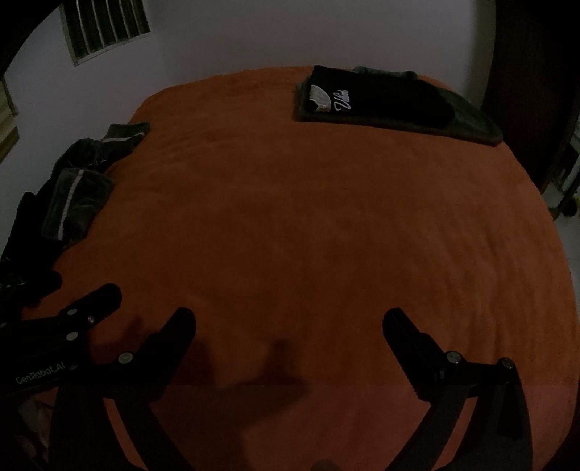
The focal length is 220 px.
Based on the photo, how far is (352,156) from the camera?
0.370m

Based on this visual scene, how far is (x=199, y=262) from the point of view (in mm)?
281

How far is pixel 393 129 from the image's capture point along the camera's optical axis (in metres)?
0.418

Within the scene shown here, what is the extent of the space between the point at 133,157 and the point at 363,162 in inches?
23.36

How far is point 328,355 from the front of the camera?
0.206 metres

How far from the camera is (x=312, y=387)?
19.0cm

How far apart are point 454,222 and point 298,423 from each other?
338 millimetres

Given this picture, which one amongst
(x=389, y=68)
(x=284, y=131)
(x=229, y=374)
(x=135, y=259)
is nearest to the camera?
(x=229, y=374)

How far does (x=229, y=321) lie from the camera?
23.6 centimetres

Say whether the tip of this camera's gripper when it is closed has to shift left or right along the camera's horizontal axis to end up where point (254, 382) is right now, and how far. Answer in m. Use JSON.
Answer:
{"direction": "left", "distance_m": 0.038}

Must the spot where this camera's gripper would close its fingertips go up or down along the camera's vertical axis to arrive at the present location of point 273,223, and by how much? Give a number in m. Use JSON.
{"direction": "up", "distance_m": 0.064}

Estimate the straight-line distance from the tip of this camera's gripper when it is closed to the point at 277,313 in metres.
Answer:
0.115

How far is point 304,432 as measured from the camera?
0.533 ft

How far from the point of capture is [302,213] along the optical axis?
0.309 m

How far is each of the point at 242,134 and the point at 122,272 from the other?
36.9 centimetres

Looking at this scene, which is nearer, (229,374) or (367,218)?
(229,374)

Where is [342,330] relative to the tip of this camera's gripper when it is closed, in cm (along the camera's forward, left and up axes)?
(9.0, -5.4, -5.5)

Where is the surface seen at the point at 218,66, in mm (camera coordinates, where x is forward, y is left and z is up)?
(791, 349, 857)

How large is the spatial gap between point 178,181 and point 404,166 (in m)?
0.421

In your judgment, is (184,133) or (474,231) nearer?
(474,231)

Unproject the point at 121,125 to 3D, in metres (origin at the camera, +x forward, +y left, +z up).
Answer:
(0.529, 0.584, 0.412)

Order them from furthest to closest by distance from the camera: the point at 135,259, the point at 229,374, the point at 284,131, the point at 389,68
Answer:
the point at 389,68, the point at 284,131, the point at 135,259, the point at 229,374

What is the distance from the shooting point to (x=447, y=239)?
0.862 ft

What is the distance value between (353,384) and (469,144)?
1.885 ft

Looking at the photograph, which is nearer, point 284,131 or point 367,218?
point 367,218

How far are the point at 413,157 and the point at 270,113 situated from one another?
13.96 inches

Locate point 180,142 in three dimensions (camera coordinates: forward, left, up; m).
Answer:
(0.477, 0.277, 0.256)
